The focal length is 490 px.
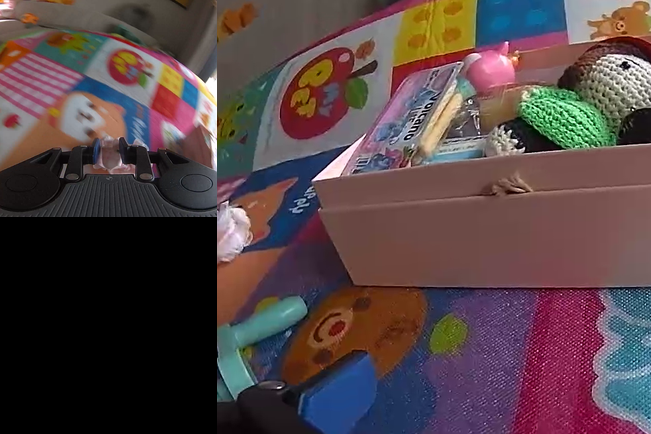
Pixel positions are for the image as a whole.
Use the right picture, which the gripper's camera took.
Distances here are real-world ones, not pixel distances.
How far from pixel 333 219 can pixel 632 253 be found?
5.84 inches

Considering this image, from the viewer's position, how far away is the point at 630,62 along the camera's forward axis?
261mm

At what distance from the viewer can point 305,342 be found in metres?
0.253

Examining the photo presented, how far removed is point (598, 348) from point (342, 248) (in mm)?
145

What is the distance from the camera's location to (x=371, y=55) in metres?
0.570

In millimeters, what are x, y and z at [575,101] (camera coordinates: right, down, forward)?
(76, -65, 260)

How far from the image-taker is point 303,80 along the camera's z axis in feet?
2.012

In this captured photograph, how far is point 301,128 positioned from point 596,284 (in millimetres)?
462

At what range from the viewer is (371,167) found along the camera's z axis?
10.34 inches

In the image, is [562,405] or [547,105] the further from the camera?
[547,105]

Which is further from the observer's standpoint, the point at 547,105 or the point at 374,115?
the point at 374,115

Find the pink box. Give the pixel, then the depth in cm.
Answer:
[528,231], 20.8 cm

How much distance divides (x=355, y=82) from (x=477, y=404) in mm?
461

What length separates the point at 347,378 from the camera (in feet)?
0.370

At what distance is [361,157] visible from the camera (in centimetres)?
27.4

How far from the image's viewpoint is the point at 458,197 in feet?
0.711

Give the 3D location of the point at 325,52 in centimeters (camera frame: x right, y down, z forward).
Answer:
(-15.0, -21.7, 62.2)

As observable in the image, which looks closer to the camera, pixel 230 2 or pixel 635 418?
pixel 635 418
